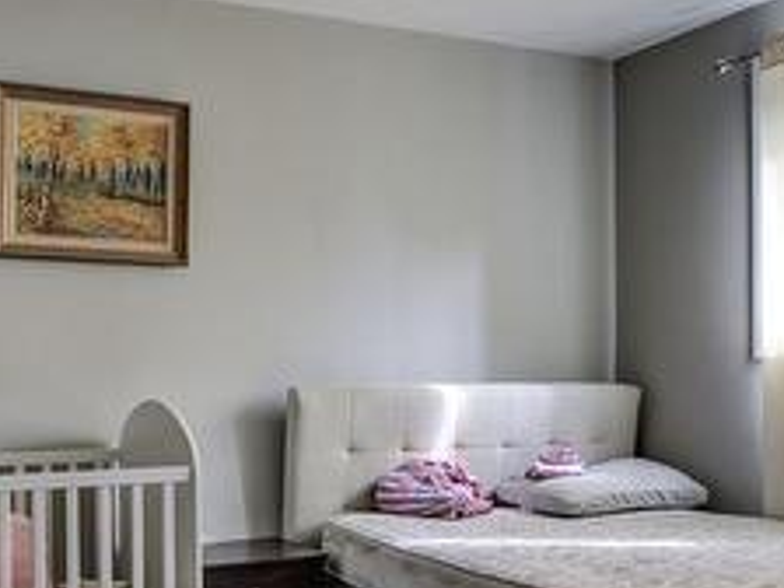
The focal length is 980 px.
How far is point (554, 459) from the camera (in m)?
3.684
